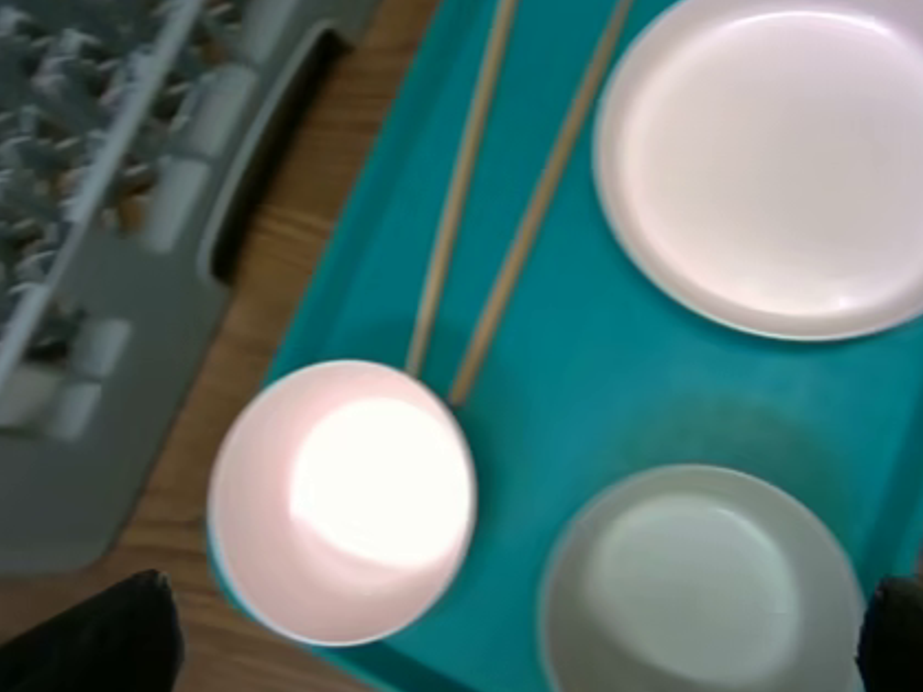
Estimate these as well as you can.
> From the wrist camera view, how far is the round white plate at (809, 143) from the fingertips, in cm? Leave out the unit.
31.0
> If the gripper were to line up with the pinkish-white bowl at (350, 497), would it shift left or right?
left
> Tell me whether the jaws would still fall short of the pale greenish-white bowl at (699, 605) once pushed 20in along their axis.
No.
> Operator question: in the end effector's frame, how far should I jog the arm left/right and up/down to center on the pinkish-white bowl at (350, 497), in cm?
left: 7.9, down: 13.1
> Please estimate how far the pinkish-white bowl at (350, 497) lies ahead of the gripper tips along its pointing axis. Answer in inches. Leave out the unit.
8.0
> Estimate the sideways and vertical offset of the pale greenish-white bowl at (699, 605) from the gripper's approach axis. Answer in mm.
right: 77, down: 154
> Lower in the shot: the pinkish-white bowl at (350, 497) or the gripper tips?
The gripper tips.
